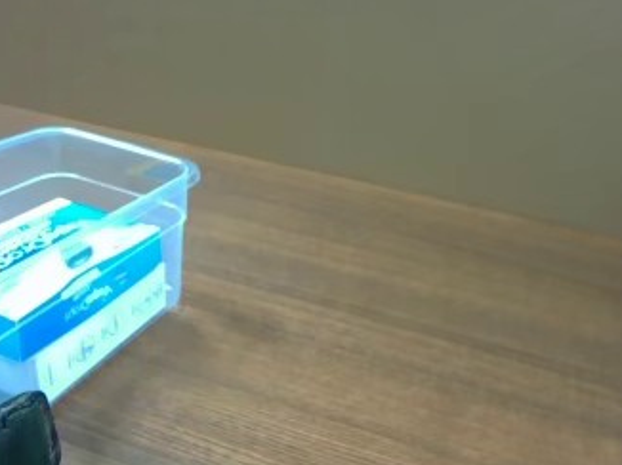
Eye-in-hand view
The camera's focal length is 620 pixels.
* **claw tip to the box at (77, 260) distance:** 284 mm
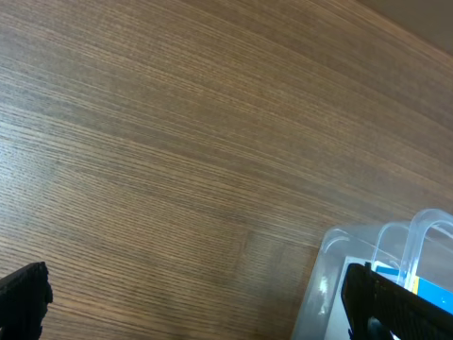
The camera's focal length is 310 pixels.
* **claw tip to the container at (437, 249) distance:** 222 mm
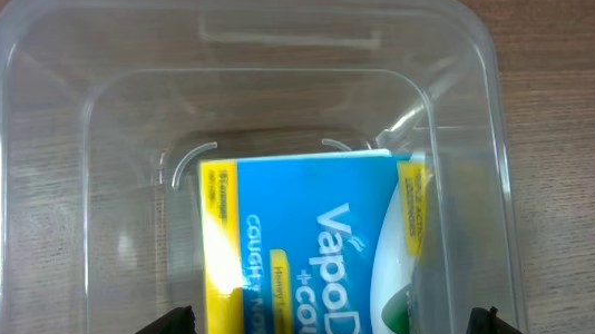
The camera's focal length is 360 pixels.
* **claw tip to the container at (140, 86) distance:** 164 mm
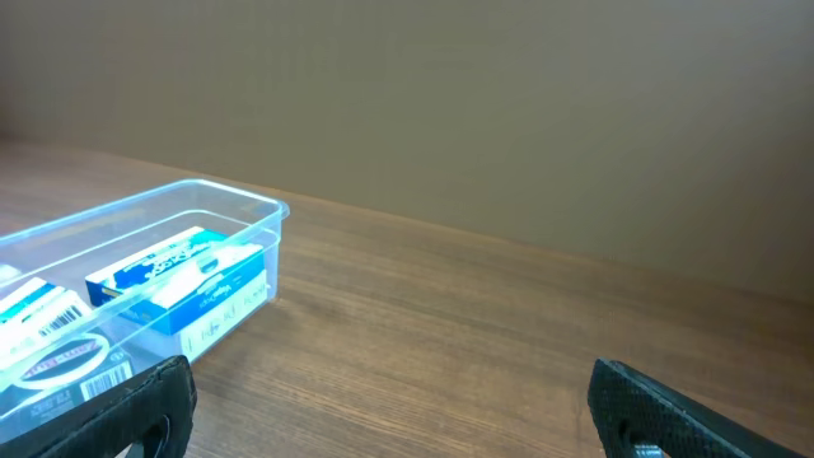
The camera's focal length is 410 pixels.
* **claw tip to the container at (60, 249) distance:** 357 mm
